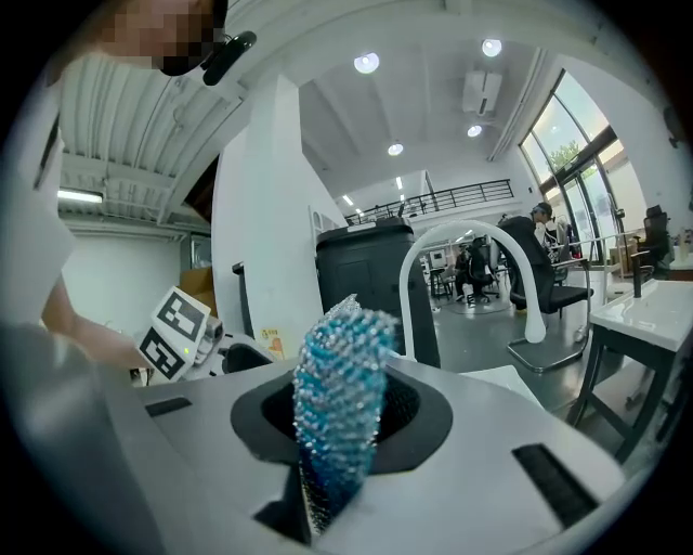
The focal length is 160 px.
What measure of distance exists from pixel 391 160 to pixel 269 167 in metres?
5.449

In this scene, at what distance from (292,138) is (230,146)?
4.098 feet

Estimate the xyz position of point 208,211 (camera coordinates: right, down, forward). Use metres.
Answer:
(-2.346, -1.088, 2.183)

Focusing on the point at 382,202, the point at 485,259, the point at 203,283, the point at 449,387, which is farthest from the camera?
the point at 382,202

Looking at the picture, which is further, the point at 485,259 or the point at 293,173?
the point at 485,259

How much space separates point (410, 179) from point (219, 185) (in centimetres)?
559.4

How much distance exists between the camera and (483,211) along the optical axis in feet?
13.818

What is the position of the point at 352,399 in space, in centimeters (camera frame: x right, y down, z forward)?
(0.3, 5.5, 6.3)

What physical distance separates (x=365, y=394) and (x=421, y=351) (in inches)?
31.86

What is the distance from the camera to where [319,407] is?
62 millimetres

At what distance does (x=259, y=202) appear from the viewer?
0.583 meters

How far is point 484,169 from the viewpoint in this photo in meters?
4.008

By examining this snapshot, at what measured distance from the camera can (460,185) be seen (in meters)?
4.577

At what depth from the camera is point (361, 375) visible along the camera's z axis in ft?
0.222

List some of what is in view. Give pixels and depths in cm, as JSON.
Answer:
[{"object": "scrubber", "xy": [339, 401], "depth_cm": 6.3}]

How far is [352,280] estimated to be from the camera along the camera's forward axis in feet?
2.536

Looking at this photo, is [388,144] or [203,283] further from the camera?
[388,144]

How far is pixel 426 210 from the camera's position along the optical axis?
5.064 m
